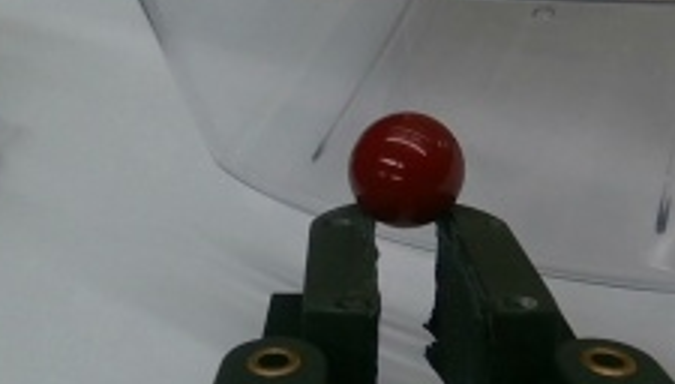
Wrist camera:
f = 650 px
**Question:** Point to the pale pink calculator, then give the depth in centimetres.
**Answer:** No pale pink calculator in view

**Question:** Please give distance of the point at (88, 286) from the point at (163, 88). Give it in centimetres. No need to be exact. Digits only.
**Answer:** 8

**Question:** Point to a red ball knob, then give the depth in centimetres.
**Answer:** (406, 169), 10 centimetres

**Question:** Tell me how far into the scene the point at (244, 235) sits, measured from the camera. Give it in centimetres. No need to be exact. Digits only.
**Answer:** 18

